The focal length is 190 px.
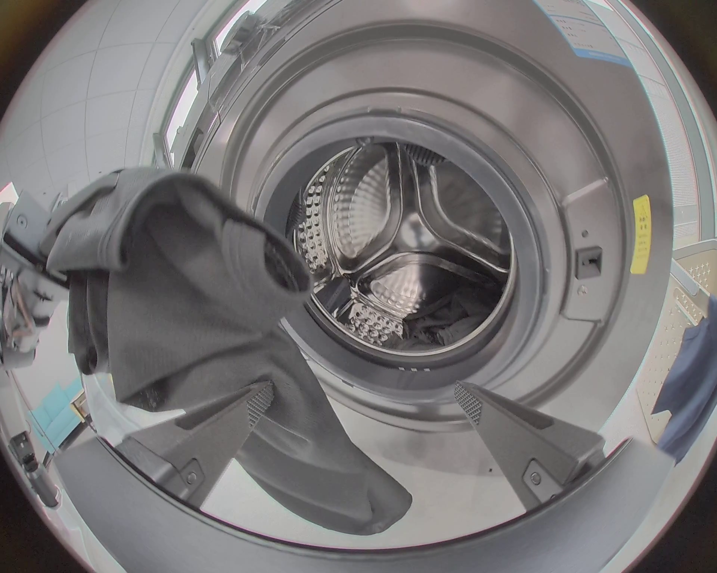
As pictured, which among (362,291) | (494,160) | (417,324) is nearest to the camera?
(494,160)

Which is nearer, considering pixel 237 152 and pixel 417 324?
pixel 237 152

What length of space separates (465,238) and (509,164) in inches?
12.34

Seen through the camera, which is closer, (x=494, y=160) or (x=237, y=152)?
(x=494, y=160)

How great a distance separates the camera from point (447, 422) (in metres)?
0.214

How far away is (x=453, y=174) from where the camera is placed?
0.332 meters

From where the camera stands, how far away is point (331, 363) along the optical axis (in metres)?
0.284

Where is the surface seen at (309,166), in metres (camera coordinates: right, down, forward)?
(-0.048, -0.116, 0.169)

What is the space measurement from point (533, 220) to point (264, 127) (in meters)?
0.244

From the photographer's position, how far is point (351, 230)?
0.497 metres

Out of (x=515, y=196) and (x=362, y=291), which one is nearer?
(x=515, y=196)

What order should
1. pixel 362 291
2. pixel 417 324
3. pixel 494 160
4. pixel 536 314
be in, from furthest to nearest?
pixel 362 291 > pixel 417 324 > pixel 536 314 > pixel 494 160

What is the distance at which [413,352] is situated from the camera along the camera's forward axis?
0.299 meters

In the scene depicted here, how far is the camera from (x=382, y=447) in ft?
1.064

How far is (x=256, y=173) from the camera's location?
182 mm

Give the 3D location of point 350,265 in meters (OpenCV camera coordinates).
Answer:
(-0.026, -0.056, 0.548)

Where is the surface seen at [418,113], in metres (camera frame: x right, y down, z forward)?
(0.038, -0.110, 0.096)

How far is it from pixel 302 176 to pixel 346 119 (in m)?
0.086

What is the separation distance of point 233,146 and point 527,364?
0.379 m

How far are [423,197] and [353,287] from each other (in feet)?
1.019

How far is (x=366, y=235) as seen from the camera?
1.564 ft

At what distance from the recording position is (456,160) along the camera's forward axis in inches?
3.94

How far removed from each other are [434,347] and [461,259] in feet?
0.701
